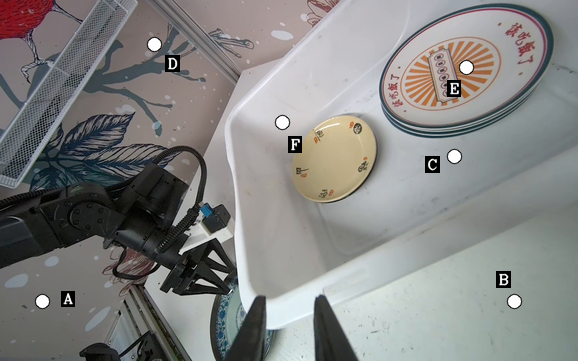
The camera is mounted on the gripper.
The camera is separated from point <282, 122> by 40.6cm.
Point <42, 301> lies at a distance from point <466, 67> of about 96.1cm.
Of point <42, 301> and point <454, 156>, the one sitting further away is point <42, 301>.
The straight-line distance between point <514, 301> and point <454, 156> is 15.3cm.
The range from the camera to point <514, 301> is 20.9cm.
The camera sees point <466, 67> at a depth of 29.0cm.
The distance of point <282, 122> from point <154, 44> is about 51.6cm.
